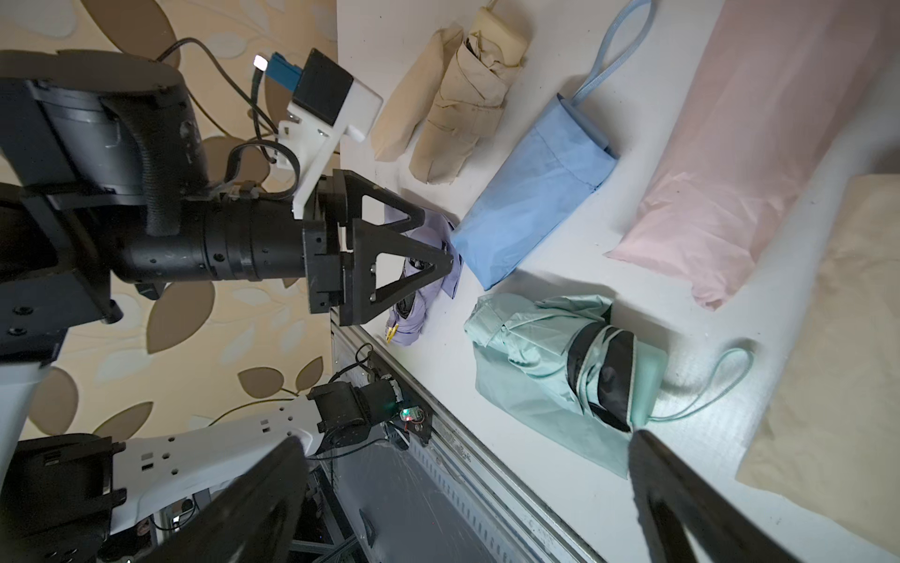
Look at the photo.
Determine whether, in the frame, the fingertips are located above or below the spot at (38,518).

In the frame, the fingertips are above the spot at (38,518).

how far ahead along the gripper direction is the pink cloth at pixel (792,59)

The pink cloth at pixel (792,59) is 4.3 in ahead.

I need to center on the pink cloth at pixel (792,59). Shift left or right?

Confirmed: right.

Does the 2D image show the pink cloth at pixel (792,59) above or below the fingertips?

In the 2D image, the pink cloth at pixel (792,59) is above the fingertips.

